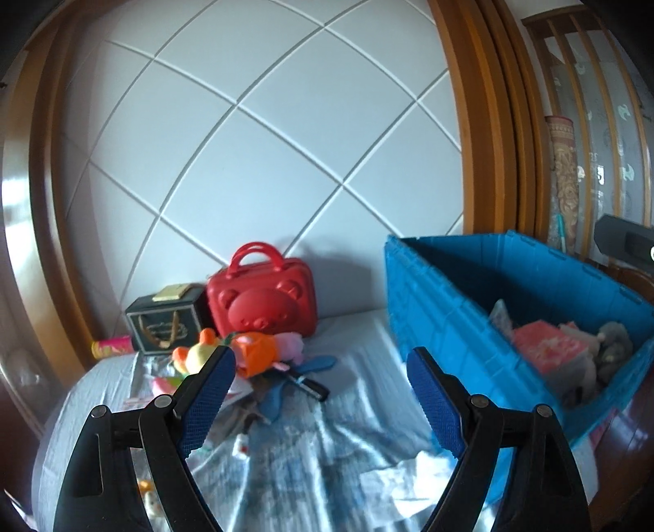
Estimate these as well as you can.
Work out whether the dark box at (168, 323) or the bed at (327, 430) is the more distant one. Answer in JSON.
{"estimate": "dark box"}
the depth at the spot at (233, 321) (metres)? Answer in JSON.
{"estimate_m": 0.645}
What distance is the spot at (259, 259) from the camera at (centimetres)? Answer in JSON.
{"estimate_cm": 73.4}
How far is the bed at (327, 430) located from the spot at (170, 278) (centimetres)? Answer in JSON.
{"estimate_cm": 67.4}
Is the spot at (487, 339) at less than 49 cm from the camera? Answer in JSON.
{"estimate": true}
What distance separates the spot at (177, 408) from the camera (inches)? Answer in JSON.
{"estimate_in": 2.6}
